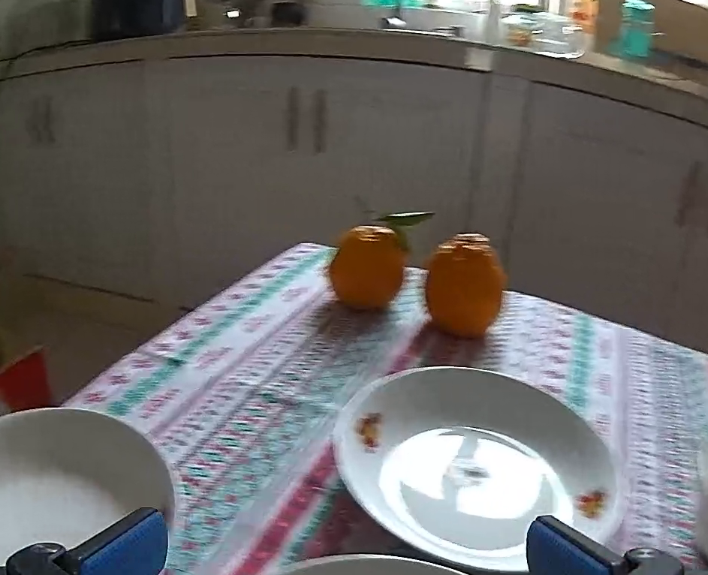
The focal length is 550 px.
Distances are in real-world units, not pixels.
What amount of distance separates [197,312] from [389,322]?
183 millimetres

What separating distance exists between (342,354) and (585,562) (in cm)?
38.2

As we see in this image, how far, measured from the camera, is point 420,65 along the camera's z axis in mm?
1068

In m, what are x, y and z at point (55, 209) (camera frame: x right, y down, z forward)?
(-0.909, -0.275, 1.545)

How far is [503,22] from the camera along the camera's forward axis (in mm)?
1356

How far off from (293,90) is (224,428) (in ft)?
3.167

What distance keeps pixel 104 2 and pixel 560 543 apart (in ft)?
5.142

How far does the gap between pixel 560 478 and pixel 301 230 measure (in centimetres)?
103.0

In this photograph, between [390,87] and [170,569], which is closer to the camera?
[170,569]

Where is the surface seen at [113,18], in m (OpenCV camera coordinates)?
(-0.611, -0.732, 1.250)

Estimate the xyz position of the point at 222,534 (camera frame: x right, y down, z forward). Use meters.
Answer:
(-0.075, 0.137, 0.287)

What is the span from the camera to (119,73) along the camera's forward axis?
4.227 feet

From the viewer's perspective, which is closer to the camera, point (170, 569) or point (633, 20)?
point (170, 569)

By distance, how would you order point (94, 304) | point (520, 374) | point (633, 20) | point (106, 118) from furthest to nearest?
1. point (94, 304)
2. point (106, 118)
3. point (633, 20)
4. point (520, 374)

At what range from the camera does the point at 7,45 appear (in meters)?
1.449

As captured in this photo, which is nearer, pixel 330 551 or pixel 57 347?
pixel 330 551

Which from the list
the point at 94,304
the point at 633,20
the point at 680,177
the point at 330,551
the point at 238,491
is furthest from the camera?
the point at 94,304

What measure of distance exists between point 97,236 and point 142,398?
1299mm

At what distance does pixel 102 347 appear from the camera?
149.3cm

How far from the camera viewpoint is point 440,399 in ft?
1.286

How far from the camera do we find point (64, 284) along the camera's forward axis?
1.645m

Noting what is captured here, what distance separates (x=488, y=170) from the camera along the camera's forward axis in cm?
110.5

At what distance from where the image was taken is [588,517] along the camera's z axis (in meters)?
0.295
